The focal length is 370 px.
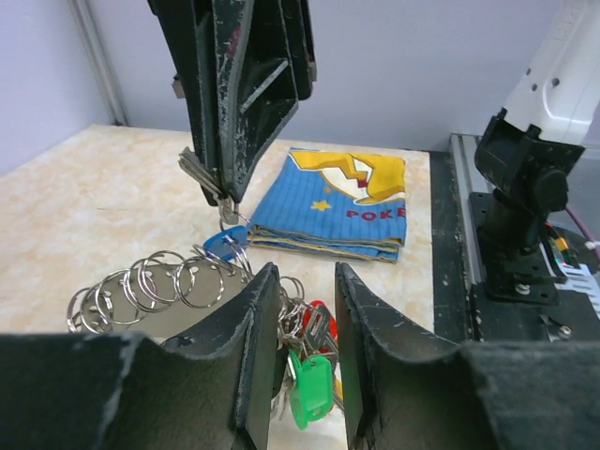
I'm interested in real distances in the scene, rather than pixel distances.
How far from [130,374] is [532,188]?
38.4 cm

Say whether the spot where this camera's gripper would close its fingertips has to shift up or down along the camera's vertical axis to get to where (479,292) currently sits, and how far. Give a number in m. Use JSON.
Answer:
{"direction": "down", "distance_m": 0.052}

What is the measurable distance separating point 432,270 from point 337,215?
134 mm

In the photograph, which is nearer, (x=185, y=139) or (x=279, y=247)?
(x=279, y=247)

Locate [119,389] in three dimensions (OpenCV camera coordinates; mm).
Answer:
(-16, 14, 31)

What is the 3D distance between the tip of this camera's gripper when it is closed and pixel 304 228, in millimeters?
297

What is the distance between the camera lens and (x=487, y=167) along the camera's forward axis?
37.8 centimetres

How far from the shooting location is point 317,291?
395 mm

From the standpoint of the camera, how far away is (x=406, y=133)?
0.708 m

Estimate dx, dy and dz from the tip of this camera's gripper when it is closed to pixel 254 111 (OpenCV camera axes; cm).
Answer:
(-2.4, -7.2, 2.0)

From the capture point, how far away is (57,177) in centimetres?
60.8

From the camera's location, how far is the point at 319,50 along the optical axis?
2.139 feet

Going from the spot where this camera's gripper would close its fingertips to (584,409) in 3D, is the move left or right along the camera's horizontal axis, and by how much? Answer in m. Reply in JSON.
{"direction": "right", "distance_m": 0.022}

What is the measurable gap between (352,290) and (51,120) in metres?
0.803

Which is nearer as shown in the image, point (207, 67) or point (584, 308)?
point (207, 67)

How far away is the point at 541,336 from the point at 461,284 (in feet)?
0.322

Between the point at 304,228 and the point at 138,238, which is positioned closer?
the point at 304,228

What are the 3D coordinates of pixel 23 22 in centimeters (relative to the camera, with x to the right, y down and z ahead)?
(-48.3, -35.0, 62.5)

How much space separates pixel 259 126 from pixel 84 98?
2.519ft

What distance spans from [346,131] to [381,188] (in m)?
0.255

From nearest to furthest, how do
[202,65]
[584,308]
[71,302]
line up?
[202,65] → [584,308] → [71,302]

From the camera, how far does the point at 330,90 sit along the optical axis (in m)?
0.691

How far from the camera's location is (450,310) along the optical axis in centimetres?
39.0

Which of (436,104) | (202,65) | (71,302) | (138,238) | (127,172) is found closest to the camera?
(202,65)

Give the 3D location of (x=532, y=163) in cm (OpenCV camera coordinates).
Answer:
(20.9, -5.7, 33.3)

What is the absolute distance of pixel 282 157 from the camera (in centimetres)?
64.0

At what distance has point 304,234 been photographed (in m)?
0.435
